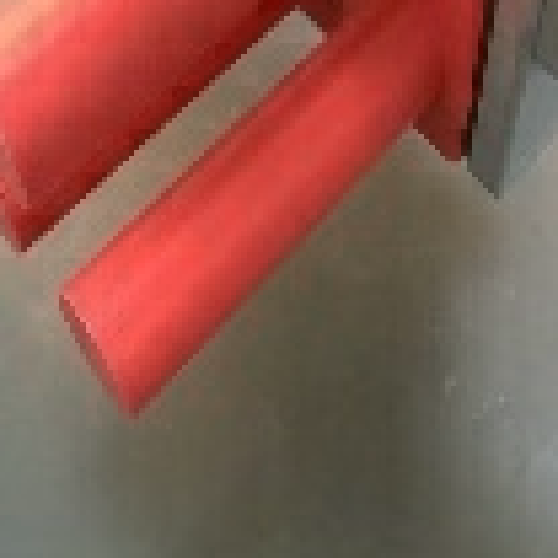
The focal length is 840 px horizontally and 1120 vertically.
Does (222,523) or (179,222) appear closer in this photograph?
(179,222)

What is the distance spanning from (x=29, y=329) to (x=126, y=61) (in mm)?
93

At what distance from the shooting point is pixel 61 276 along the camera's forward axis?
191 millimetres

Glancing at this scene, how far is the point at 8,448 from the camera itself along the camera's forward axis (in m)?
0.177

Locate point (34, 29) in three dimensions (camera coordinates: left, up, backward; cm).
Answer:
(3.0, 2.3, -10.2)

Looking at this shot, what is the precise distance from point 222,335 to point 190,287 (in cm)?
6.9

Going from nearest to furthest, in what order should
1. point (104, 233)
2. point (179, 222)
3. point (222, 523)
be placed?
point (179, 222) < point (222, 523) < point (104, 233)

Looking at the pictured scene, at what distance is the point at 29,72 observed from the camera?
0.101m

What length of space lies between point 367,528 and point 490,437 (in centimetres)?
2.9

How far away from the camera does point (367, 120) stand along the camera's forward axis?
0.126 m

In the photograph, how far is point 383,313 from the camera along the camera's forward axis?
183 millimetres

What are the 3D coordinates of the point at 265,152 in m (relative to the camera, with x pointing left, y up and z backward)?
(0.002, 0.014, -0.120)

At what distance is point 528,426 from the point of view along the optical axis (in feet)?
0.560

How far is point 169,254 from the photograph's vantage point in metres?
0.115

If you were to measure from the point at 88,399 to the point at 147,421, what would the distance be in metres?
0.013

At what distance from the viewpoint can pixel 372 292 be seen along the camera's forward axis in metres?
0.185

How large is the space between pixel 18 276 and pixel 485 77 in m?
0.114

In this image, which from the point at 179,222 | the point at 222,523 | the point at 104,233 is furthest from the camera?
the point at 104,233

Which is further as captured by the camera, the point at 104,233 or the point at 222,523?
the point at 104,233

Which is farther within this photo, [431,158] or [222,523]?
[431,158]

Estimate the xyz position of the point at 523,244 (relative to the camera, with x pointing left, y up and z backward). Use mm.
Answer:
(-55, 6, -187)

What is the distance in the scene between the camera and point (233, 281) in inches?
4.62
